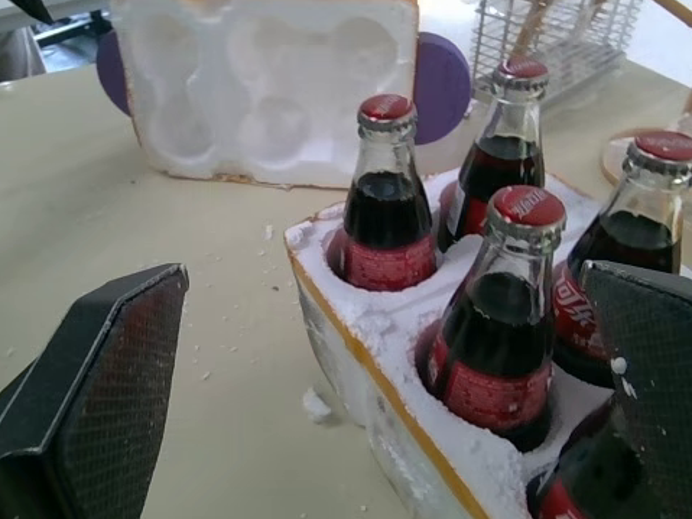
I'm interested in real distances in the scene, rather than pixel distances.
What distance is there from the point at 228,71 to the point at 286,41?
0.184ft

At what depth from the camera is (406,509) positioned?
0.993 ft

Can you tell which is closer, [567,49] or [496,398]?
[496,398]

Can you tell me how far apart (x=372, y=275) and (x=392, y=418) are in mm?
75

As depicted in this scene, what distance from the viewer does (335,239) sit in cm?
32.4

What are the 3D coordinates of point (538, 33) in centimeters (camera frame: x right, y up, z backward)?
(19.1, 22.5, -57.7)

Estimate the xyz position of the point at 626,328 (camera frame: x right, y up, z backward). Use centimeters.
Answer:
(4.3, -1.1, -9.2)

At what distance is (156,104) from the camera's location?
48.9 centimetres

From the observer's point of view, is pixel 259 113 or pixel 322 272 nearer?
pixel 322 272

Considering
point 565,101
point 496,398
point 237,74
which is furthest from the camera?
point 565,101

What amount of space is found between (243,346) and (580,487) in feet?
0.814

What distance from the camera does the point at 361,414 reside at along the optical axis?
12.62 inches

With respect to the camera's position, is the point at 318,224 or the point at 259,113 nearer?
the point at 318,224

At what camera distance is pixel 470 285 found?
0.227 m

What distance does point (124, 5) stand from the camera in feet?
1.429

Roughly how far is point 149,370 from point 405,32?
1.351ft

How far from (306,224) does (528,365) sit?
0.503ft

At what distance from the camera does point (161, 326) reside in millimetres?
85

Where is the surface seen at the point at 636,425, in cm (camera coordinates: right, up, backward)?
(4.3, -2.5, -8.8)

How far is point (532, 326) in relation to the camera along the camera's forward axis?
22.4cm

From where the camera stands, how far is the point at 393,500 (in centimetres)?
31.2

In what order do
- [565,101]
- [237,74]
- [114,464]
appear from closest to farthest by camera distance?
[114,464] < [237,74] < [565,101]

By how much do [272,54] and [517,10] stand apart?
10.47 inches
